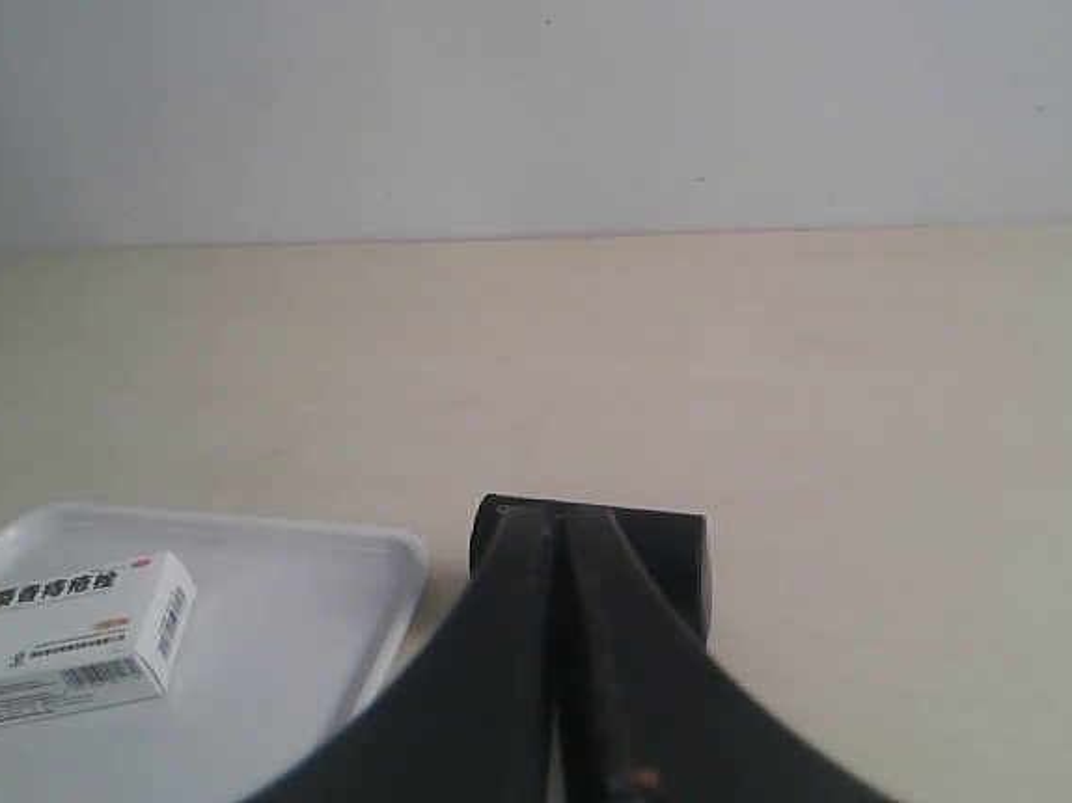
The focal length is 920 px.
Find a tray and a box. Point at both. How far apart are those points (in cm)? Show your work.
Tray: at (314, 610), depth ≈ 44.4 cm
Box: at (73, 639), depth ≈ 40.7 cm
Gap across the image ≈ 9.6 cm
Depth gap = 44.4 - 40.7 = 3.7 cm
Straight-line distance = √(gap across the image² + depth gap²) = √(9.6² + 3.7²) = 10.3 cm
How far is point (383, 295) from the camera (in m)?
0.692
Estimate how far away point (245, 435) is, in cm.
57.2
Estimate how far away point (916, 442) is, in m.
0.469
